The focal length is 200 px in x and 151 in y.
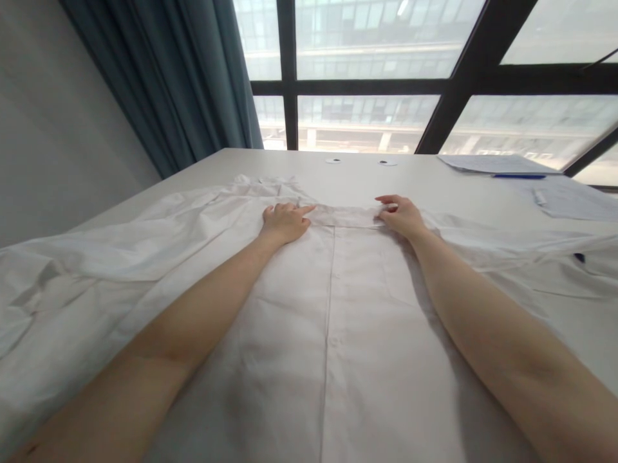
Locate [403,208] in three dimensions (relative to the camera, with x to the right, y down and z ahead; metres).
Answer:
(0.173, -0.055, 0.378)

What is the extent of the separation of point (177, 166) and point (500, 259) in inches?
57.83

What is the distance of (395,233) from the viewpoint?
0.393m

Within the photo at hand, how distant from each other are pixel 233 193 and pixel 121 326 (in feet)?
1.237

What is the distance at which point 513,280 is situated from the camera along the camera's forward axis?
0.969 feet

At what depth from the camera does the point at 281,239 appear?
0.324m

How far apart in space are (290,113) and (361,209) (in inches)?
41.90

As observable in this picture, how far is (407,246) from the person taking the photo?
371 mm

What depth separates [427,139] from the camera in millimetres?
1132

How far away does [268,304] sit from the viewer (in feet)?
0.832

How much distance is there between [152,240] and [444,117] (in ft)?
4.577

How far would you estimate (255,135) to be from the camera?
1.060m

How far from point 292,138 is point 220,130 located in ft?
1.313

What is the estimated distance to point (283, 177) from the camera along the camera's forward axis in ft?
2.008

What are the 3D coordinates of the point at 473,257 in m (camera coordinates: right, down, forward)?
(0.259, 0.055, 0.328)

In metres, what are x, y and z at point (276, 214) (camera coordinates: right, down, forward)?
(-0.063, -0.044, 0.385)

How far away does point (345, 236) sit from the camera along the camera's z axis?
1.249 ft
